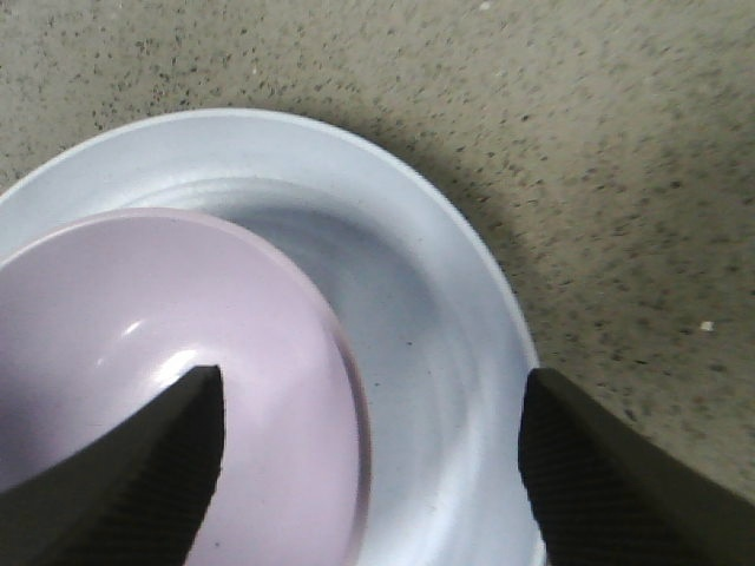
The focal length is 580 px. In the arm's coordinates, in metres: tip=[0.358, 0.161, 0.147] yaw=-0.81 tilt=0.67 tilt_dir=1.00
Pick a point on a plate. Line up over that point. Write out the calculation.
Plate: pixel (420, 297)
Going straight down, the gripper lands at: (411, 416)
Offset right in the picture ≈ 0.003 m
Offset up in the picture ≈ 0.035 m
Picture right, in the arm's axes = (cos(yaw), sin(yaw)) = (cos(-0.81), sin(-0.81)) = (0.689, -0.724)
Picture up, in the arm's axes = (-sin(yaw), cos(yaw)) = (0.724, 0.689)
Move = offset right × picture right + offset up × picture up = 0.003 × (0.689, -0.724) + 0.035 × (0.724, 0.689) = (0.027, 0.022) m
New position = tip + move = (0.358, 0.161) + (0.027, 0.022) = (0.385, 0.183) m
Distance to move = √(0.027² + 0.022²) = 0.035 m
Lined up before moving (within 0.02 m)? 0.035 ≥ 0.02, so no
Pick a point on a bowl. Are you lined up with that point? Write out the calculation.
Bowl: pixel (130, 297)
Going straight down, the gripper lands at: (411, 416)
Offset right in the picture ≈ -0.088 m
Offset up in the picture ≈ 0.035 m
Picture right, in the arm's axes = (cos(yaw), sin(yaw)) = (cos(-0.81), sin(-0.81)) = (0.689, -0.724)
Picture up, in the arm's axes = (-sin(yaw), cos(yaw)) = (0.724, 0.689)
Move = offset right × picture right + offset up × picture up = -0.088 × (0.689, -0.724) + 0.035 × (0.724, 0.689) = (-0.035, 0.088) m
New position = tip + move = (0.358, 0.161) + (-0.035, 0.088) = (0.323, 0.249) m
Distance to move = √((-0.035)² + 0.088²) = 0.095 m
Lined up (within 0.02 m)? 0.095 ≥ 0.02, so no
